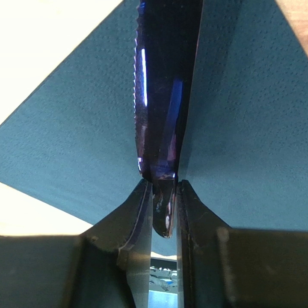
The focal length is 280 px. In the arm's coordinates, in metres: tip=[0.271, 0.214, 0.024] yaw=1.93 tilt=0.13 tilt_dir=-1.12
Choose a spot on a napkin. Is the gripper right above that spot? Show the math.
Napkin: pixel (265, 148)
Going straight down, the gripper lands at: (161, 184)
Gap right in the image ≈ 0.048 m
Gap up in the image ≈ 0.027 m
Image right, in the arm's axes = (cos(yaw), sin(yaw)) = (cos(1.93), sin(1.93)) = (-0.352, 0.936)
Image up, in the arm's axes = (-sin(yaw), cos(yaw)) = (-0.936, -0.352)
Move = gap right · image right + gap up · image up = 0.048 · (-0.352, 0.936) + 0.027 · (-0.936, -0.352) = (-0.042, 0.035) m
New position = tip + move = (0.271, 0.214) + (-0.042, 0.035) = (0.229, 0.249) m
Length of the move = √((-0.042)² + 0.035²) = 0.055 m
Lined up (within 0.02 m)? 0.055 ≥ 0.02, so no
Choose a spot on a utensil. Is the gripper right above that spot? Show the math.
Utensil: pixel (166, 96)
Going straight down, the gripper lands at: (161, 184)
Gap right in the image ≈ 0.004 m
Gap up in the image ≈ 0.065 m
Image right, in the arm's axes = (cos(yaw), sin(yaw)) = (cos(1.93), sin(1.93)) = (-0.352, 0.936)
Image up, in the arm's axes = (-sin(yaw), cos(yaw)) = (-0.936, -0.352)
Move = gap right · image right + gap up · image up = 0.004 · (-0.352, 0.936) + 0.065 · (-0.936, -0.352) = (-0.062, -0.019) m
New position = tip + move = (0.271, 0.214) + (-0.062, -0.019) = (0.209, 0.195) m
Length of the move = √((-0.062)² + (-0.019)²) = 0.065 m
Lined up (within 0.02 m)? 0.065 ≥ 0.02, so no
